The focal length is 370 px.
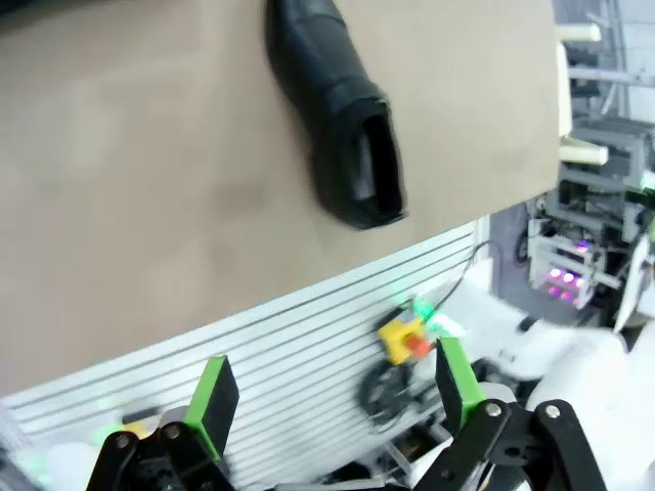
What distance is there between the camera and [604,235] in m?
2.028

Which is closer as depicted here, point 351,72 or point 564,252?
point 351,72

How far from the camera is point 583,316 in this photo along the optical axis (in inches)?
135.30

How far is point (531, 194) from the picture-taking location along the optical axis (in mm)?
628

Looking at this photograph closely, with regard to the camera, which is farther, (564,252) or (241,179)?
(564,252)

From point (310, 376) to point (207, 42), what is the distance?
0.578 metres

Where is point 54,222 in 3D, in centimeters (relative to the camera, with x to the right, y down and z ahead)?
(-24.6, -2.6, 26.9)

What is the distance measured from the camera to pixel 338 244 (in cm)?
43.4

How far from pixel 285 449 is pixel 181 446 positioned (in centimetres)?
71.9

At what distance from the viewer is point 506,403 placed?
9.6cm

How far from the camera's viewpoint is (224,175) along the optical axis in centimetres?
34.1

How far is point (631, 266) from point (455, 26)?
207.9 centimetres

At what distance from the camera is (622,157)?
2035 millimetres

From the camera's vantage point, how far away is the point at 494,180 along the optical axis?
1.811 ft

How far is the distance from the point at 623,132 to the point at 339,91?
8.219ft

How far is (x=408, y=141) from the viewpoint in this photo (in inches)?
17.31

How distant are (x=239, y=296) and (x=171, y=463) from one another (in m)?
0.310

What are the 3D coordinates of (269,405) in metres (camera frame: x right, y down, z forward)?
(-0.111, 0.287, 0.647)

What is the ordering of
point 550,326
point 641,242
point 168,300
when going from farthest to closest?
1. point 641,242
2. point 550,326
3. point 168,300

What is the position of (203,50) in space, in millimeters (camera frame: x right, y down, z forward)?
(-115, -183, 291)

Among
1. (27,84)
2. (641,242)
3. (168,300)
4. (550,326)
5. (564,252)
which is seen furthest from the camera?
(564,252)

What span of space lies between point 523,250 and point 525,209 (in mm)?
308

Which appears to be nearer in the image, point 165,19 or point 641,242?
point 165,19
